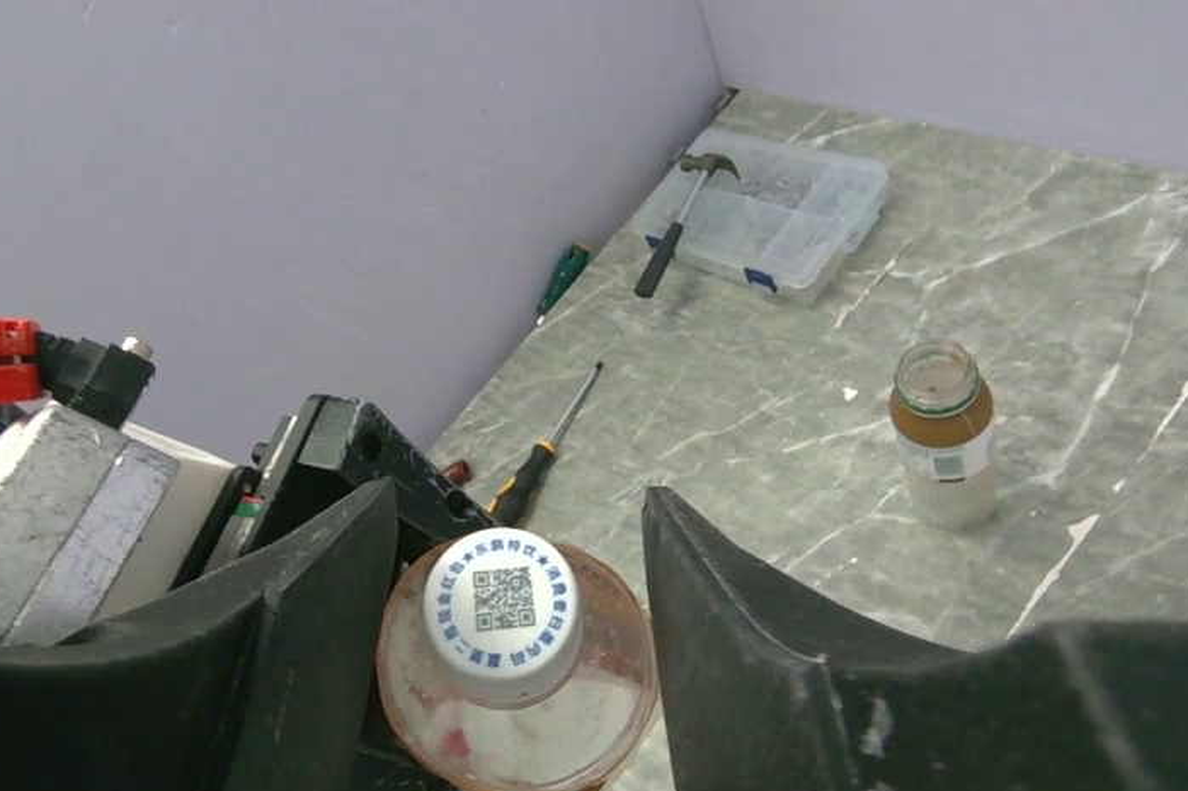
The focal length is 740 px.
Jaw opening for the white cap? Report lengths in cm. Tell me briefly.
2.8 cm
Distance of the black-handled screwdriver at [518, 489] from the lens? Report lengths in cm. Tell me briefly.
Somewhere near 67.0 cm.
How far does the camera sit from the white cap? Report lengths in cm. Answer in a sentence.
It's roughly 13.5 cm from the lens.
